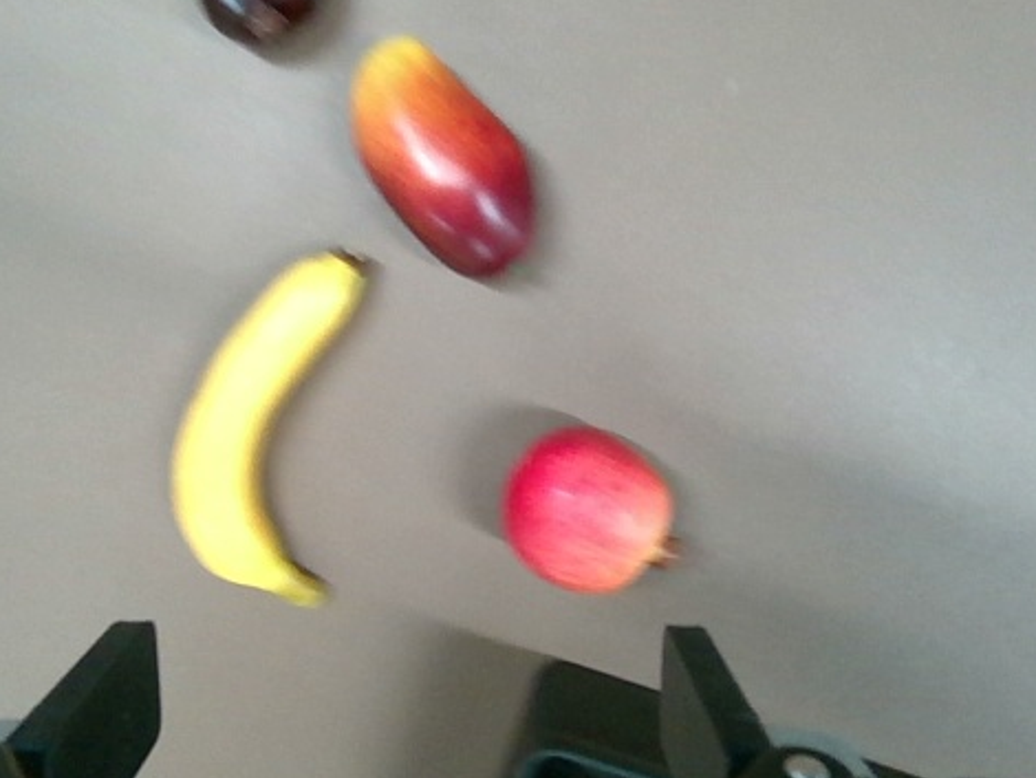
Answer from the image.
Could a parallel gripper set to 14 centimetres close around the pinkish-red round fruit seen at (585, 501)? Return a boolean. true
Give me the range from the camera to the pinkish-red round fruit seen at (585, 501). ~38.5 centimetres
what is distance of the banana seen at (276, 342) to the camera ~42.3 centimetres
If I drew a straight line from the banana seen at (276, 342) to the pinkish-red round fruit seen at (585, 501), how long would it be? ~16.8 centimetres
